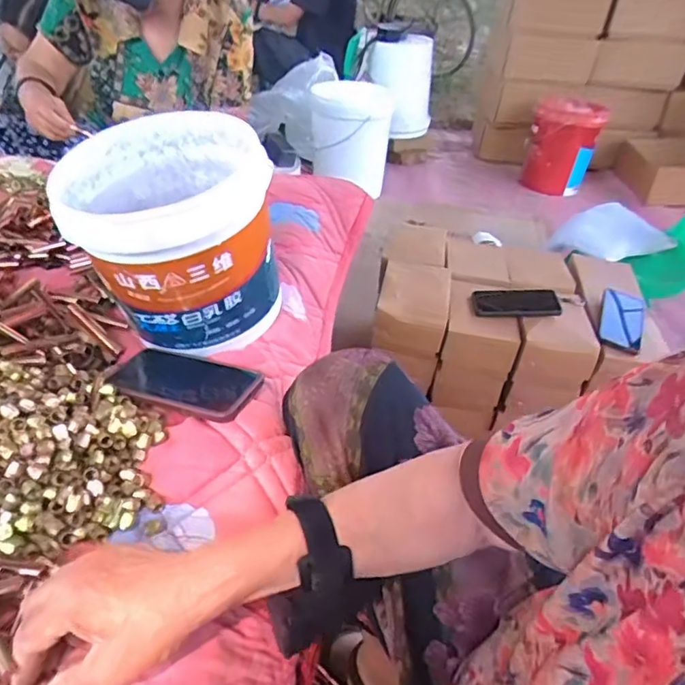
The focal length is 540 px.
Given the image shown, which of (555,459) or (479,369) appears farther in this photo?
(479,369)

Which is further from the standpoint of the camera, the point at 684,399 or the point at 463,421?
the point at 463,421

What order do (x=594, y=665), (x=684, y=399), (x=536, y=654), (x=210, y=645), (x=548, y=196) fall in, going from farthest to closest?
(x=548, y=196)
(x=210, y=645)
(x=536, y=654)
(x=594, y=665)
(x=684, y=399)

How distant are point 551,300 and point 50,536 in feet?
3.133

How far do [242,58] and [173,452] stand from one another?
3.877 feet

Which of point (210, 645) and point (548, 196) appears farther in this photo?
point (548, 196)

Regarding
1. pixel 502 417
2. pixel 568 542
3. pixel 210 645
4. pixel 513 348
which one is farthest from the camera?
pixel 502 417

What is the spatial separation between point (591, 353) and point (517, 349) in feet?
0.439

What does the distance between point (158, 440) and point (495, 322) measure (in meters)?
0.714

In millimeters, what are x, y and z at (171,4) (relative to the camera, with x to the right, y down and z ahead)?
(-370, -734, 1178)

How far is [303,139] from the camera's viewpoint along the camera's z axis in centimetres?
279.2

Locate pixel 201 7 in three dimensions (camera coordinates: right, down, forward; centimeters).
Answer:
(-33.8, -80.4, 130.4)

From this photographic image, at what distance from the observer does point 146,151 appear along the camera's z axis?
64.4 centimetres

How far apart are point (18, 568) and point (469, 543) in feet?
1.063

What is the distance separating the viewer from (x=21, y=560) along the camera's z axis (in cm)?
40.5

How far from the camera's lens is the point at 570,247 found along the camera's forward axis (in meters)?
1.437

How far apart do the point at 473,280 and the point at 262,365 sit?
27.14 inches

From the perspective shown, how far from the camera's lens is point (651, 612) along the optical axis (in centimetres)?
23.4

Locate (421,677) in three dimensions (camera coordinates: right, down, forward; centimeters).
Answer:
(6.3, 26.7, 43.2)

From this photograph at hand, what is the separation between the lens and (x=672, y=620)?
0.227 m

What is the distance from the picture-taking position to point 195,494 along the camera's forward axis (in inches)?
18.72

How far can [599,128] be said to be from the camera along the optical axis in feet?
8.076

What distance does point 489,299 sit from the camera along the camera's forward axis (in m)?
1.092
